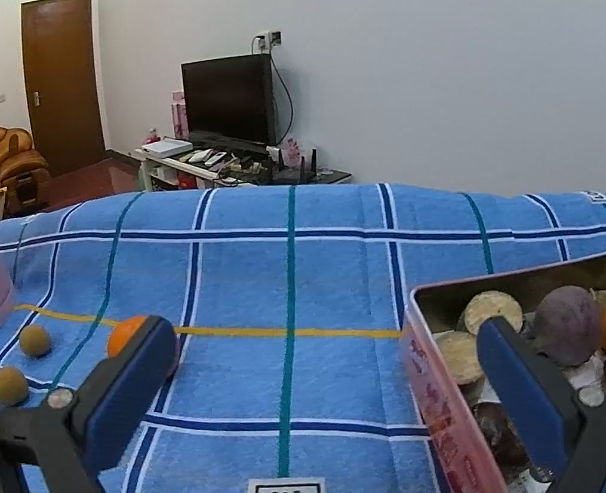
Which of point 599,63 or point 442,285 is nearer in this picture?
point 442,285

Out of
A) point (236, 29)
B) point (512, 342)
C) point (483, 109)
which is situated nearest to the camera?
point (512, 342)

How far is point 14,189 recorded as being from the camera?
230.1cm

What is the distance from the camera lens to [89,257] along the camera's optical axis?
0.288 meters

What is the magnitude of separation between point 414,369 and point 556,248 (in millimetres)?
175

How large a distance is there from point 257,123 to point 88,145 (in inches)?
122.36

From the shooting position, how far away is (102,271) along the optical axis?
0.281 m

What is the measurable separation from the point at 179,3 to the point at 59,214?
2374 millimetres

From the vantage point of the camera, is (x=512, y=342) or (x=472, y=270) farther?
(x=472, y=270)

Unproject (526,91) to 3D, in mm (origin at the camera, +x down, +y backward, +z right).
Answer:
(-483, -931, 711)

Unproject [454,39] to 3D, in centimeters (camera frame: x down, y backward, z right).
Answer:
(-69.9, -102.3, 51.1)

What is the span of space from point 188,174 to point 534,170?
1.681 meters

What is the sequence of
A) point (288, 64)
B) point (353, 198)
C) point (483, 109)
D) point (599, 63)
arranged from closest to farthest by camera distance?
point (353, 198), point (599, 63), point (483, 109), point (288, 64)

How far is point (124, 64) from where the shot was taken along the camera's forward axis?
2.858 meters

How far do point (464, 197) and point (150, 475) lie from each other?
1.013 feet

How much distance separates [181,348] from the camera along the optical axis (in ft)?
0.778

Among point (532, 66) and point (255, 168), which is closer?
point (532, 66)

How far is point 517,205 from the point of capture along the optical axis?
0.285 meters

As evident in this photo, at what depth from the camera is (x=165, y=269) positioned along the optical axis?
0.280m

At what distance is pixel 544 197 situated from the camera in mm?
288

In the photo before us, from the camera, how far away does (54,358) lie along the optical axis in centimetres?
21.6

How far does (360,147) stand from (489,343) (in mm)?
1461

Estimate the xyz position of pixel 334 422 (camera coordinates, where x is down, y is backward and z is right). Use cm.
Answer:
(9.5, -17.9, 1.6)
